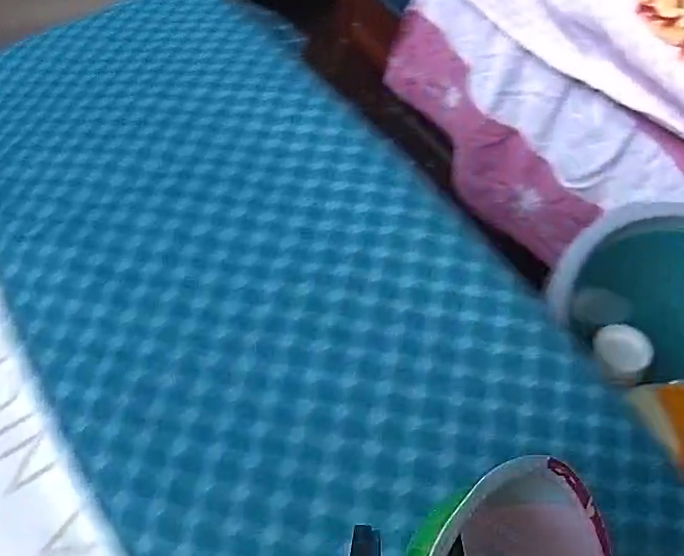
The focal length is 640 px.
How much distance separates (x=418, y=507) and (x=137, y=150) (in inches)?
8.02

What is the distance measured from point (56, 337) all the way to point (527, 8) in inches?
19.07

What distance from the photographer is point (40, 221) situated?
259mm

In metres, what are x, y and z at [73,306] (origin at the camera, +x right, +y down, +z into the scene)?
(-0.104, 0.008, 0.232)

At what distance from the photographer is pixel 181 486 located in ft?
0.623

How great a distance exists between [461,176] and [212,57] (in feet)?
1.410

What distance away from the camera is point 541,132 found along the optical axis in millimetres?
595

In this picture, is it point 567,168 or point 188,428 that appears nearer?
point 188,428

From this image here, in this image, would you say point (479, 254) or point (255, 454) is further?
point (479, 254)

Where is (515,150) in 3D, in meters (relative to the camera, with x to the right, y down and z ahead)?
(0.175, -0.135, 0.635)

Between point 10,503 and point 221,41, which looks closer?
point 10,503

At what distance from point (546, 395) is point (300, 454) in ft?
0.289

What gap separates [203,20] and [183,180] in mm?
151

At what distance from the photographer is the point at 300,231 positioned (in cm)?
25.9

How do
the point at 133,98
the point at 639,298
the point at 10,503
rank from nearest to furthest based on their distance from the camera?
the point at 10,503 → the point at 133,98 → the point at 639,298

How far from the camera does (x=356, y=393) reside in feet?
0.701

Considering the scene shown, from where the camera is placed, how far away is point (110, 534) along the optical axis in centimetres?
17.9

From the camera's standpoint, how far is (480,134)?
65.9 cm

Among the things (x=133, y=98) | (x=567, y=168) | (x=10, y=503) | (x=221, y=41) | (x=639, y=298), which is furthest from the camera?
(x=567, y=168)

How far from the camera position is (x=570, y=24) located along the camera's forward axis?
1.594 feet

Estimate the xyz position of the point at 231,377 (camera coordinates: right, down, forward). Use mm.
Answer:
(-38, 33, 216)

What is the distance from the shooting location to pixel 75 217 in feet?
0.853

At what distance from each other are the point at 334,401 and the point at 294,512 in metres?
0.041
